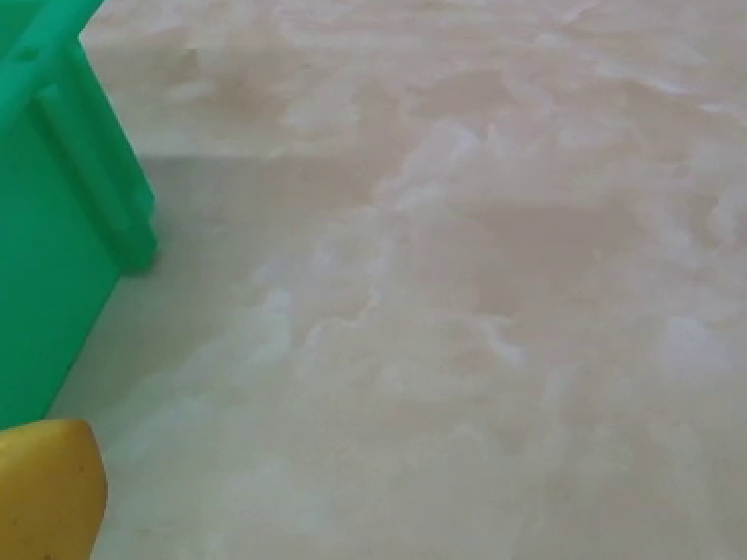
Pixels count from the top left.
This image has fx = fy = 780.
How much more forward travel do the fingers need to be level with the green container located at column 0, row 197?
The green container located at column 0, row 197 is 8.2 centimetres ahead.
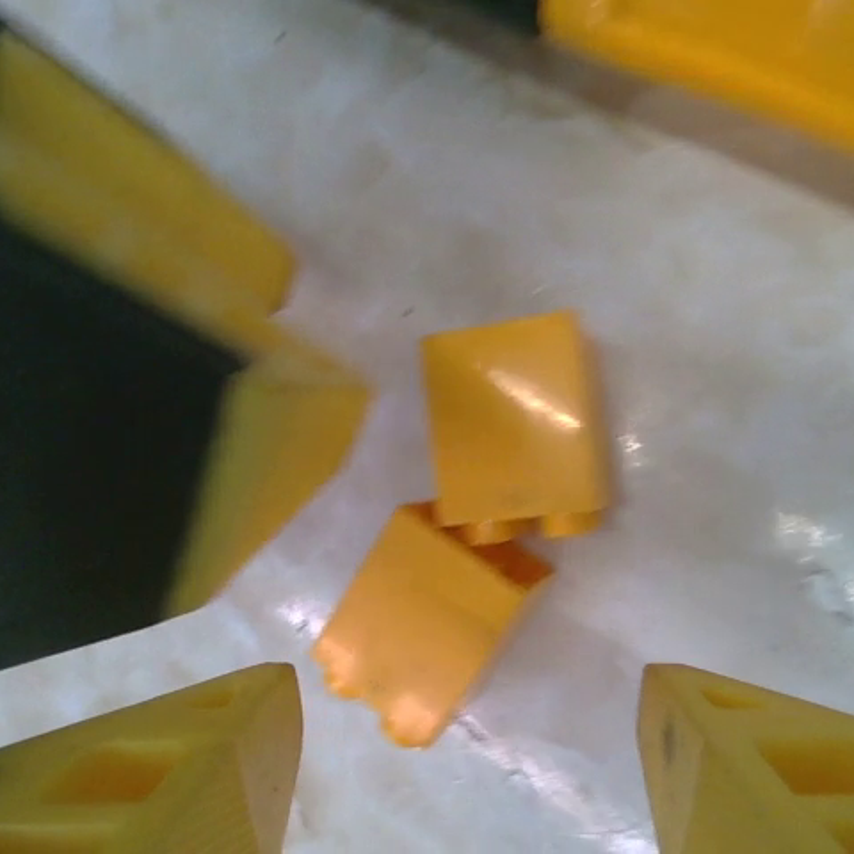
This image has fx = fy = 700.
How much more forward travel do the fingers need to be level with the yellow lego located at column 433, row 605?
The yellow lego located at column 433, row 605 is 4.1 centimetres ahead.
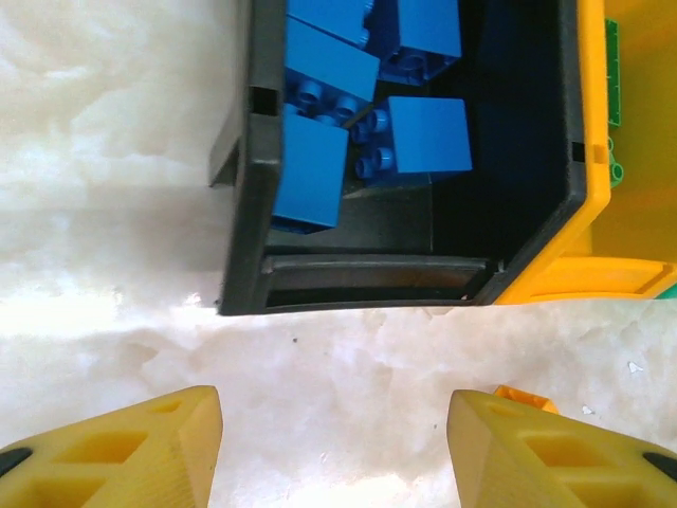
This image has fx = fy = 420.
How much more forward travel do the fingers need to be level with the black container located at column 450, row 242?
The black container located at column 450, row 242 is 11.3 centimetres ahead.
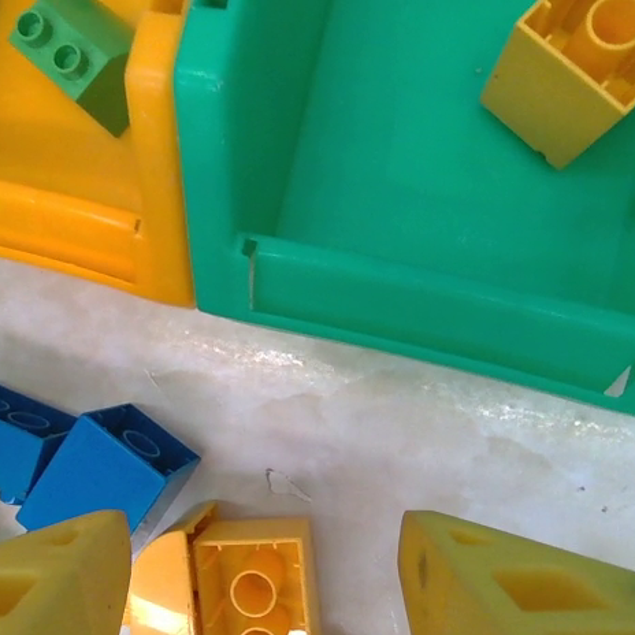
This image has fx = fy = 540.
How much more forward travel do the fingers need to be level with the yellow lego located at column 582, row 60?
The yellow lego located at column 582, row 60 is 6.9 centimetres ahead.
